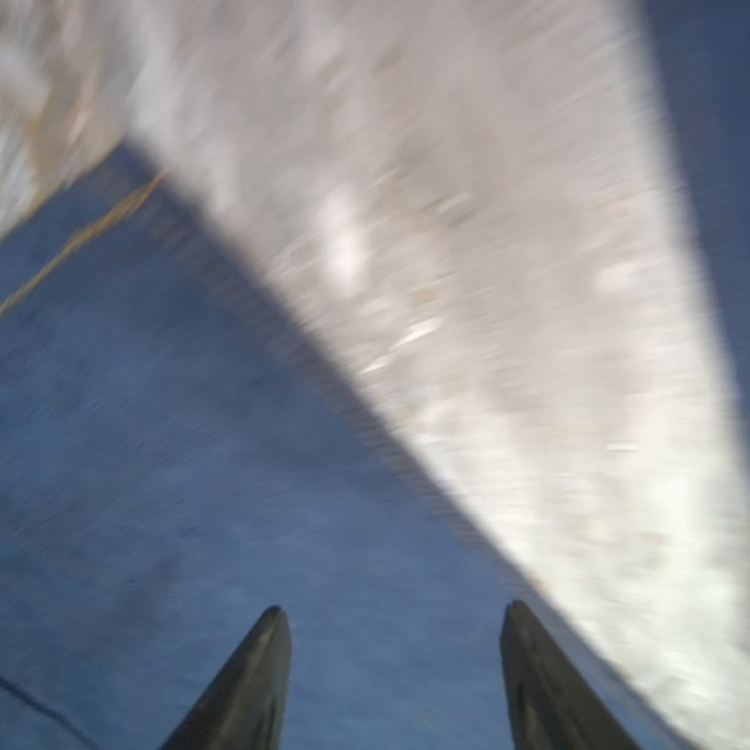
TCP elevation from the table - 2.8 in
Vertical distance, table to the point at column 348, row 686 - 0.0 in
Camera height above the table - 6.0 in
